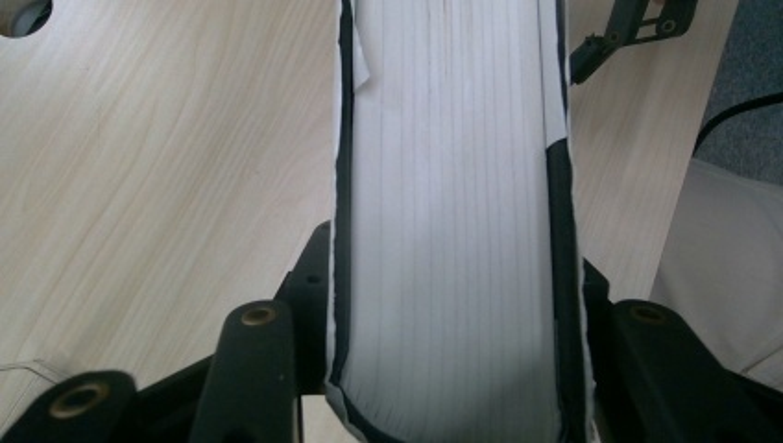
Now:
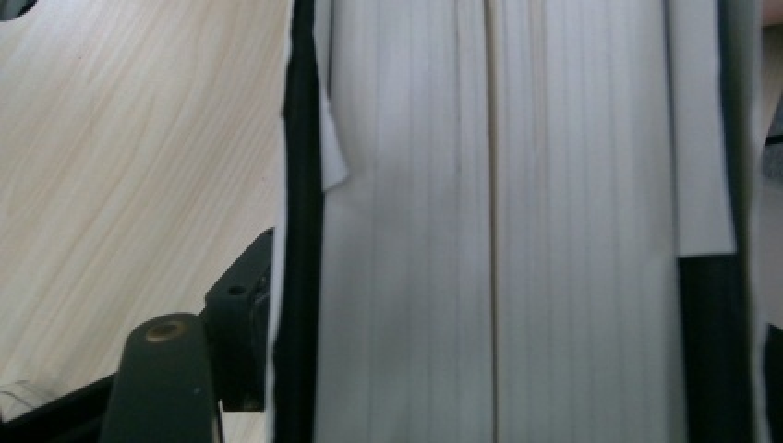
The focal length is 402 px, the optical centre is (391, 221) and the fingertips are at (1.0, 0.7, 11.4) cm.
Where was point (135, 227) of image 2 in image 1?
[141, 219]
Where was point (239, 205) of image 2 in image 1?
[235, 196]
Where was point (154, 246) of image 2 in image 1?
[158, 235]
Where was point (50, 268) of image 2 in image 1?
[62, 258]
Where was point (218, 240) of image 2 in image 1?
[217, 228]
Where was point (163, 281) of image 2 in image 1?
[167, 266]
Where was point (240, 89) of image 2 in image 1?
[235, 93]
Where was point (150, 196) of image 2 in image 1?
[154, 191]
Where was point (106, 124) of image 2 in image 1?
[112, 127]
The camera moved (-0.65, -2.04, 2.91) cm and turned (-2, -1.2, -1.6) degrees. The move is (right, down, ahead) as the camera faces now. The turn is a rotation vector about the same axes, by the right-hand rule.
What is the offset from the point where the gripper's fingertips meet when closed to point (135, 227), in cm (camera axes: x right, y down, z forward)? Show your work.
Match in image 1: (141, 219)
Lens distortion: small
With the camera's turn undone = (141, 219) rotated by (2, 1.2, 1.6) degrees = (153, 198)
Disparity in y = 198 − 227 = -29 px
Pixels from centre = 198 − 221 = -23 px
Depth = (focal length × move down − pixels from centre × move ahead) ÷ disparity = (402 × (-2.04) − (-23) × 2.91) ÷ (-29) = (-820.08 − (-66.93)) ÷ (-29) = -753.15 ÷ (-29) = 26.0 cm
Right of the camera = (x − centre x) × depth ÷ focal length = (135 − 391) × 26.0 ÷ 402 = -16.6 cm
Down from the camera = (y − centre y) × depth ÷ focal length = (227 − 221) × 26.0 ÷ 402 = 0.4 cm
Offset = (right, down, depth) − fingertips = (-16.6, 0.4, 26.0) − (1.0, 0.7, 11.4) = (-17.6, -0.3, 14.6) cm
Between the fingers? no
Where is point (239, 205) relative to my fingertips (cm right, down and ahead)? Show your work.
Match in image 1: (235, 196)
Lens distortion: small
With the camera's turn undone = (235, 196) rotated by (2, 1.2, 1.6) degrees = (245, 178)
Disparity in y = 178 − 205 = -27 px
Pixels from centre = 178 − 221 = -43 px
Depth = (focal length × move down − pixels from centre × move ahead) ÷ disparity = (402 × (-2.04) − (-43) × 2.91) ÷ (-27) = (-820.08 − (-125.13)) ÷ (-27) = -694.95 ÷ (-27) = 25.7 cm
Right of the camera = (x − centre x) × depth ÷ focal length = (239 − 391) × 25.7 ÷ 402 = -9.7 cm
Down from the camera = (y − centre y) × depth ÷ focal length = (205 − 221) × 25.7 ÷ 402 = -1.0 cm
Offset = (right, down, depth) − fingertips = (-9.7, -1.0, 25.7) − (1.0, 0.7, 11.4) = (-10.7, -1.7, 14.3) cm
Between the fingers? no
